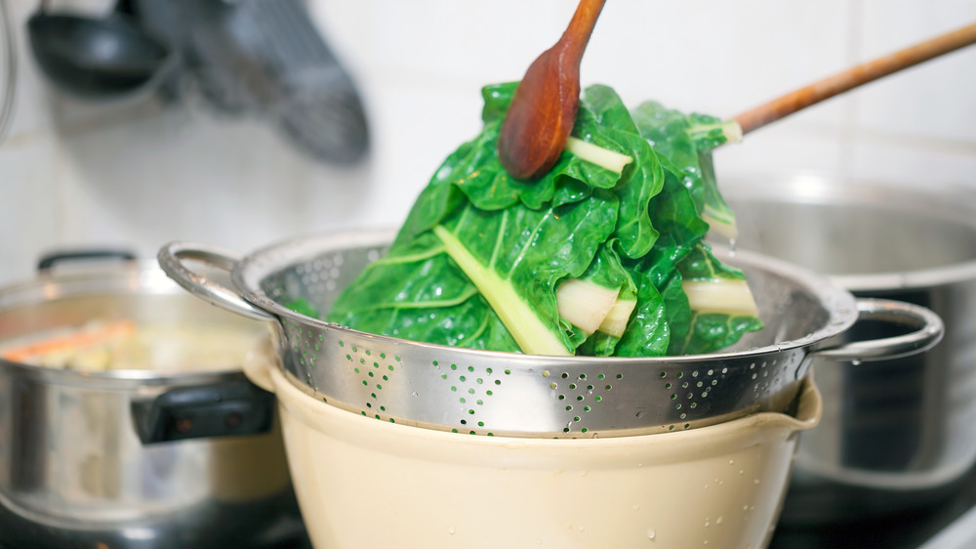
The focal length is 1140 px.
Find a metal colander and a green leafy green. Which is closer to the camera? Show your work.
Metal colander: pixel (540, 378), depth ≈ 42.3 cm
Green leafy green: pixel (564, 241), depth ≈ 47.4 cm
Depths: 42.3 < 47.4
Answer: metal colander
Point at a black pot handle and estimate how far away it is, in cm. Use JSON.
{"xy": [204, 412], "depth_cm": 55.8}
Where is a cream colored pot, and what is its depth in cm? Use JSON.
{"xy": [530, 480], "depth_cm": 43.7}
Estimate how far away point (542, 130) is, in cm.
47.5
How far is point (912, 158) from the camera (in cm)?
72.0
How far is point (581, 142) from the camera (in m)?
0.479
